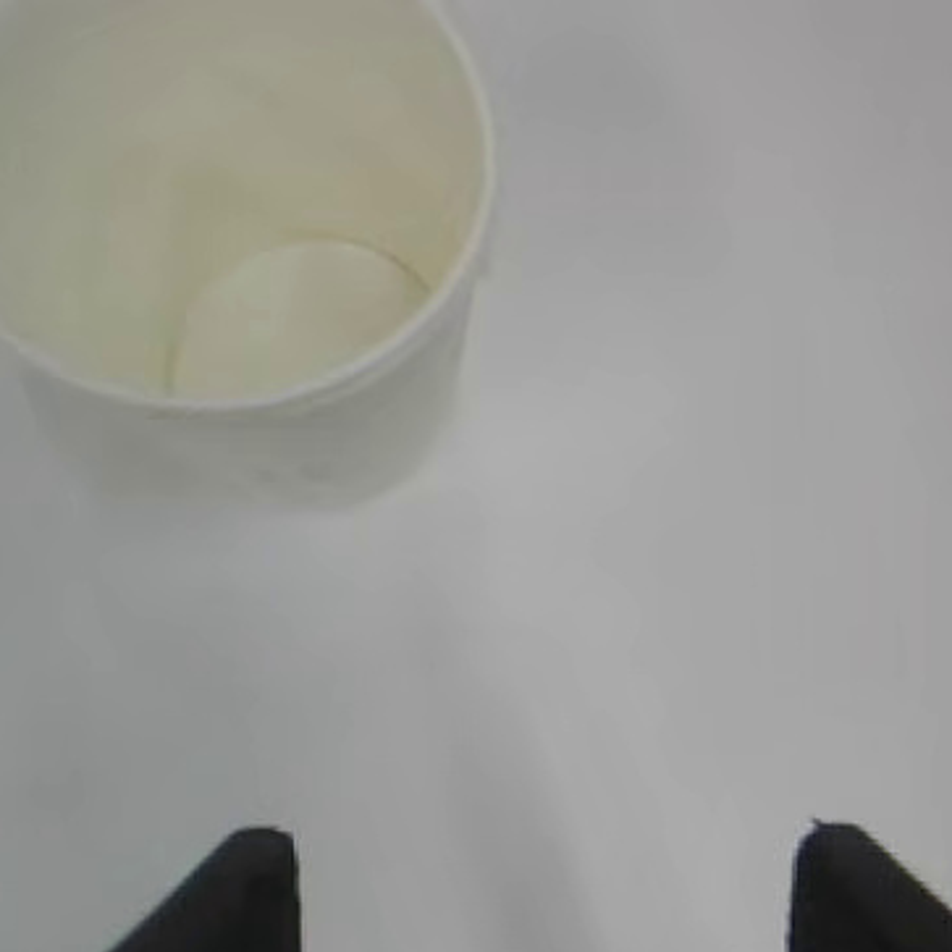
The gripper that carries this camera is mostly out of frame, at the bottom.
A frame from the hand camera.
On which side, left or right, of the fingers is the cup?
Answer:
left
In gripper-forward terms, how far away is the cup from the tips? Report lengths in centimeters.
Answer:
13.3 centimeters
